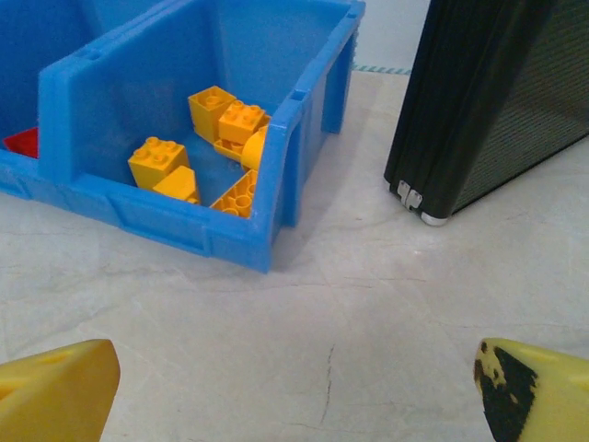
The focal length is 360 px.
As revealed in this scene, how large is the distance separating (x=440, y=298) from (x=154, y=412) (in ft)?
0.631

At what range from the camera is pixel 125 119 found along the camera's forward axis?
10.56 inches

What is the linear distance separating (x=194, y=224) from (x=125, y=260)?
79 millimetres

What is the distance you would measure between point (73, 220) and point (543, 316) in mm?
354

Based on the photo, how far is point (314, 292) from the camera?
0.250 meters

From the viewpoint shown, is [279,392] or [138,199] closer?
[279,392]

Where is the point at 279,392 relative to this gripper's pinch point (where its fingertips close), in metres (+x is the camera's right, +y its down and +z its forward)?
(-0.008, 0.062, 0.113)

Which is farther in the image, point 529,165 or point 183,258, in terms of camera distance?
point 529,165

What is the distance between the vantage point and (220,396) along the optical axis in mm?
204

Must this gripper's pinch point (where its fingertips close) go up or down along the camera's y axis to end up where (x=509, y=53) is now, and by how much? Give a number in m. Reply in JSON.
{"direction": "up", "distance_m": 0.119}

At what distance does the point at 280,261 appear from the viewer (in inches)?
10.48

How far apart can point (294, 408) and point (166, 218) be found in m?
0.139

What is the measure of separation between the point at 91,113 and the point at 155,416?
192 millimetres

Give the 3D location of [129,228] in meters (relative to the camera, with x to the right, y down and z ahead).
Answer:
(-0.114, 0.005, 0.256)

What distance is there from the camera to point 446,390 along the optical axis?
208 mm

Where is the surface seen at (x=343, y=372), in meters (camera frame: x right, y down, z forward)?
(0.032, 0.089, 0.214)

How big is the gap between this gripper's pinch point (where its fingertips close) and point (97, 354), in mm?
48

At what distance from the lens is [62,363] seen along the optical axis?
0.076 metres

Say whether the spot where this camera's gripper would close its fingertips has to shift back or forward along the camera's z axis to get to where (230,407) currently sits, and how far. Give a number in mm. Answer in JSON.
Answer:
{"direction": "forward", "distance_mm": 107}

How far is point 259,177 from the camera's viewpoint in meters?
0.198

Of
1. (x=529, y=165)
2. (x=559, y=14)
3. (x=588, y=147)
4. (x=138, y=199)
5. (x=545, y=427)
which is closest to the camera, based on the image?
(x=545, y=427)

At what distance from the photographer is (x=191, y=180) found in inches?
10.70

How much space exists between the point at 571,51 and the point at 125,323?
1.007 feet

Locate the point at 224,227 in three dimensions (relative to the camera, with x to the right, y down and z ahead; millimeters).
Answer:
(-40, 3, 218)

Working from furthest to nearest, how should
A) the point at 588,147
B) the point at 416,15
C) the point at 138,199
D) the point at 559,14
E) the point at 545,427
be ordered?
the point at 416,15 → the point at 588,147 → the point at 138,199 → the point at 559,14 → the point at 545,427

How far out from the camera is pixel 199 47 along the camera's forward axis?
32.9cm

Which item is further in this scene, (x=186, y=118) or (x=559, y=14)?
(x=186, y=118)
